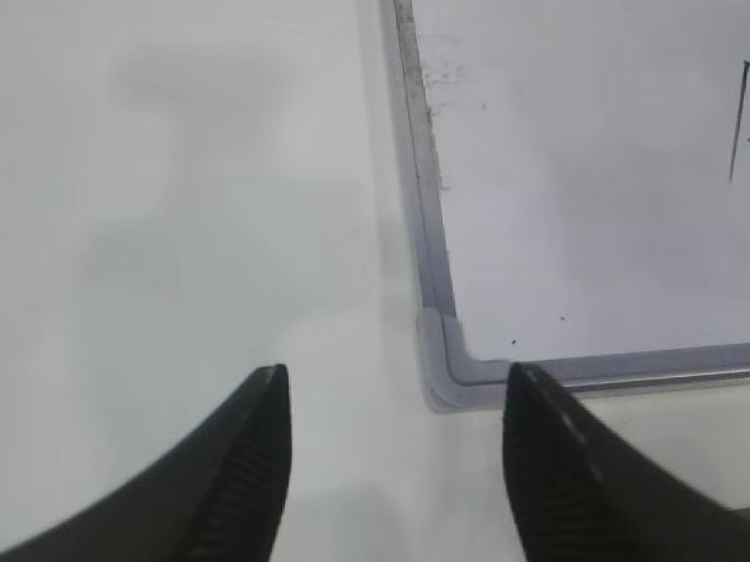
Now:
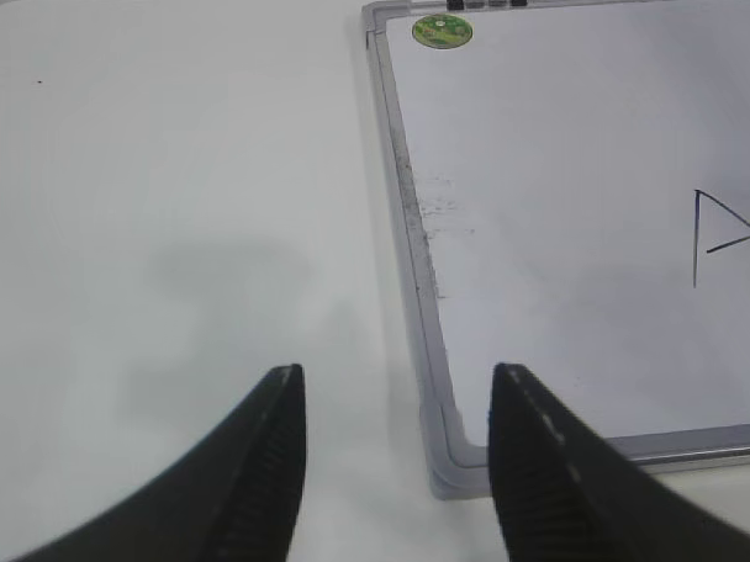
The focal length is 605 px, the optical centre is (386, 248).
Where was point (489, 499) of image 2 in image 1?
[487, 414]
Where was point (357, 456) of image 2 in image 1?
[347, 366]
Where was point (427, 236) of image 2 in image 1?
[430, 111]
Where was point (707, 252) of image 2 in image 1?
[749, 139]
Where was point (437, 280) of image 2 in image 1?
[440, 167]
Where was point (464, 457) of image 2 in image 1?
[464, 373]
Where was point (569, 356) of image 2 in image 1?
[584, 261]
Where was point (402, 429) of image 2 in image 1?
[397, 337]
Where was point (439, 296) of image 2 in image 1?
[443, 187]
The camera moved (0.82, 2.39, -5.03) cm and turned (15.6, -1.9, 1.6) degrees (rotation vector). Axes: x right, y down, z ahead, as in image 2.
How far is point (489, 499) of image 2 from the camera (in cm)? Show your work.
Match in image 1: (487, 414)
Lens distortion: small
Corrected for the turn = (487, 414) rotated by (-15.6, 1.9, -1.6) degrees = (529, 609)
Shift in y = 609 - 499 = 110 px
Pixels from centre = 609 - 248 = 361 px
Depth = (focal length * move down - pixels from centre * move ahead) / shift = (605 * 2.39 - 361 * (-5.03)) / 110 = (1445.95 - (-1815.83)) / 110 = 3261.78 / 110 = 29.7 cm
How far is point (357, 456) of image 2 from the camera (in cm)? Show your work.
Match in image 1: (347, 366)
Lens distortion: small
Corrected for the turn = (347, 366) rotated by (-15.6, 1.9, -1.6) degrees = (370, 552)
Shift in y = 552 - 456 = 96 px
Pixels from centre = 552 - 248 = 304 px
Depth = (focal length * move down - pixels from centre * move ahead) / shift = (605 * 2.39 - 304 * (-5.03)) / 96 = (1445.95 - (-1529.12)) / 96 = 2975.07 / 96 = 31.0 cm
